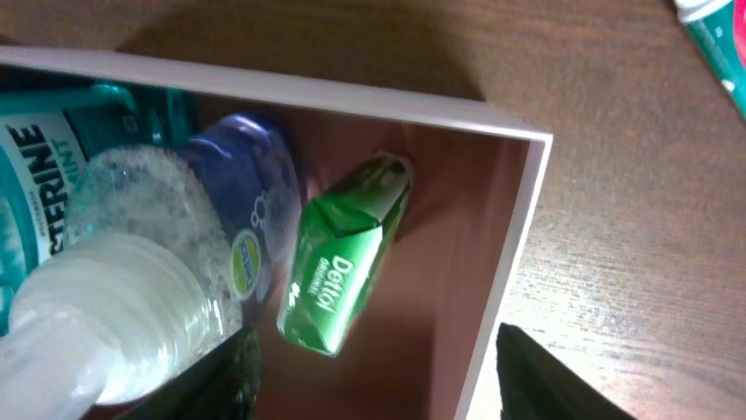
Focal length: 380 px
Query: Quick one: is the mouthwash bottle at (156, 281) leftward of the tool tip?
Result: Yes
